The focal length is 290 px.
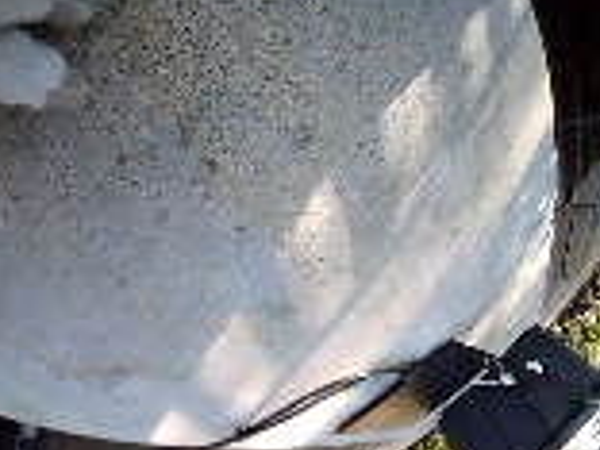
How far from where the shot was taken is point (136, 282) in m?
0.153

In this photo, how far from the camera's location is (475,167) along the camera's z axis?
233 millimetres

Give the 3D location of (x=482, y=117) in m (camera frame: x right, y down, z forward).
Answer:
(0.146, -0.093, 0.210)

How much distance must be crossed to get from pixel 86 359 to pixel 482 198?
1.195 ft

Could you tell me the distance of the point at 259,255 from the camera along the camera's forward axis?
0.594ft

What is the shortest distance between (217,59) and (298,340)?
214 mm

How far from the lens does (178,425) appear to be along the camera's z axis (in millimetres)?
238

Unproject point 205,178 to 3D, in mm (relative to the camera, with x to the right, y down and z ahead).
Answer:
(-48, -25, 145)

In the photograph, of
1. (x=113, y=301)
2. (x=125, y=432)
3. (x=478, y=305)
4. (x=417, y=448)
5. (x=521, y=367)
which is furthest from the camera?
(x=417, y=448)

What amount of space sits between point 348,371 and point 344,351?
1.79 inches

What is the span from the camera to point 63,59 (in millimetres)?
91

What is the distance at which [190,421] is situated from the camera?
0.792ft

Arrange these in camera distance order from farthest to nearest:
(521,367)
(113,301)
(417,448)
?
(417,448)
(521,367)
(113,301)

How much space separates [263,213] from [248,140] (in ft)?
0.142

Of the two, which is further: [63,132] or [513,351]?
[513,351]

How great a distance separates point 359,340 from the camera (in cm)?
27.9

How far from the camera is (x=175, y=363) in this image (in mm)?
195

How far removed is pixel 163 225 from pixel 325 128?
0.102m

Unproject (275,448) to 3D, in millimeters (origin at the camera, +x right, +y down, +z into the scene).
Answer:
(-37, 338, 361)

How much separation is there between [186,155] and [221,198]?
2.9 centimetres

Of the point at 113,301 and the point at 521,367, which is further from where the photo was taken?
the point at 521,367

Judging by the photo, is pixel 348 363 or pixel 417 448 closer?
pixel 348 363

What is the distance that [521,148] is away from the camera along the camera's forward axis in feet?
0.833
